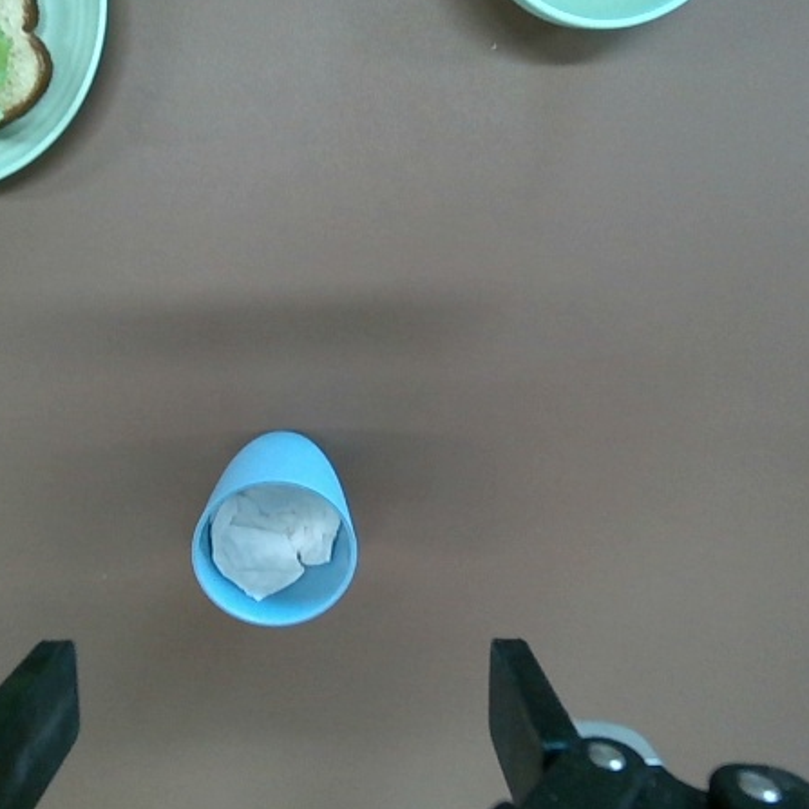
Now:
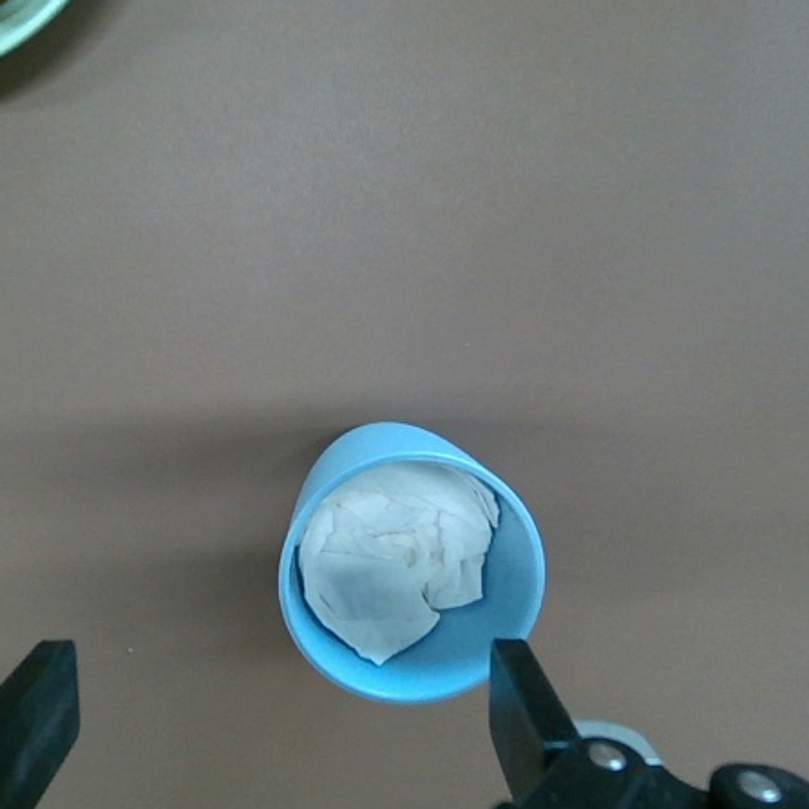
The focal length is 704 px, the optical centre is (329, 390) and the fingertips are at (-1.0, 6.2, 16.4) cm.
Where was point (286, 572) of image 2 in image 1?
[200, 544]
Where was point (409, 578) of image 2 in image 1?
[288, 544]
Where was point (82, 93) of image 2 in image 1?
[73, 186]
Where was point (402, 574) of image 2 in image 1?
[283, 542]
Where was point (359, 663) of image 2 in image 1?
[245, 600]
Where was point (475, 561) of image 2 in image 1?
[330, 536]
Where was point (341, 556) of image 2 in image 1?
[241, 530]
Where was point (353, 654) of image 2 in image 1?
[242, 594]
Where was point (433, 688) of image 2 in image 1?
[295, 616]
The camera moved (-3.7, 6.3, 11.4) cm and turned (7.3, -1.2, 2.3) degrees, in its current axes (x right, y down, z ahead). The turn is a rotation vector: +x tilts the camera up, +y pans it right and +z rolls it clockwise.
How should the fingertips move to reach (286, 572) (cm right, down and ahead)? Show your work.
In image 1: (200, 544)
Lens distortion: small
With the camera's turn undone = (200, 544) rotated by (-7.3, 1.2, -2.3) degrees = (219, 645)
Disparity in y = 645 − 572 = 73 px
Pixels from centre = 645 − 390 = 255 px
Depth = (focal length × move down − pixels from centre × move ahead) / disparity = (704 × 6.3 − 255 × 11.4) / 73 = (4435.2 − 2907) / 73 = 1528.2 / 73 = 20.9 cm
Right of the camera = (x − centre x) × depth / focal length = (286 − 329) × 20.9 / 704 = -1.3 cm
Down from the camera = (y − centre y) × depth / focal length = (572 − 390) × 20.9 / 704 = 5.4 cm
From the fingertips = (right, down, depth) − fingertips = (-1.3, 5.4, 20.9) − (-1.0, 6.2, 16.4) = (-0.3, -0.8, 4.5) cm
Between the fingers? no
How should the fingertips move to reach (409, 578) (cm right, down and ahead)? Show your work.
In image 1: (288, 544)
Lens distortion: small
With the camera's turn undone = (288, 544) rotated by (-7.3, 1.2, -2.3) degrees = (310, 642)
Disparity in x = 310 − 409 = -99 px
Pixels from centre = 310 − 329 = -19 px
Depth = (focal length × move right − pixels from centre × move ahead) / disparity = (704 × (-3.7) − (-19) × 11.4) / (-99) = (-2604.8 − (-216.6)) / (-99) = -2388.2 / (-99) = 24.1 cm
Right of the camera = (x − centre x) × depth / focal length = (409 − 329) × 24.1 / 704 = 2.7 cm
Down from the camera = (y − centre y) × depth / focal length = (578 − 390) × 24.1 / 704 = 6.4 cm
From the fingertips = (right, down, depth) − fingertips = (2.7, 6.4, 24.1) − (-1.0, 6.2, 16.4) = (3.7, 0.2, 7.7) cm
Between the fingers? no
